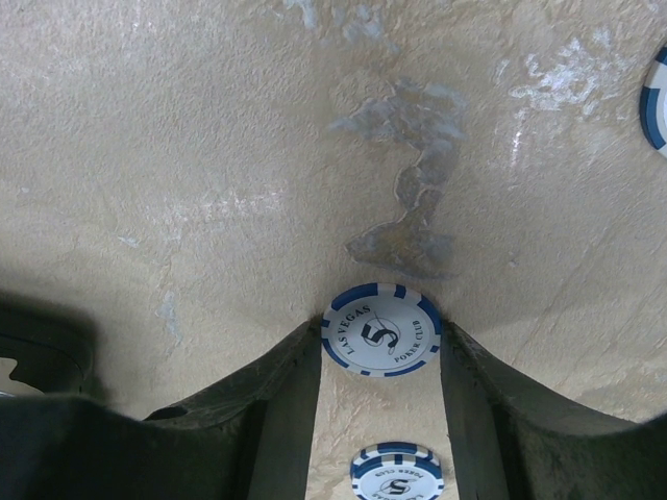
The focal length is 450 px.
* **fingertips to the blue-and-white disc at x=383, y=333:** 2 mm
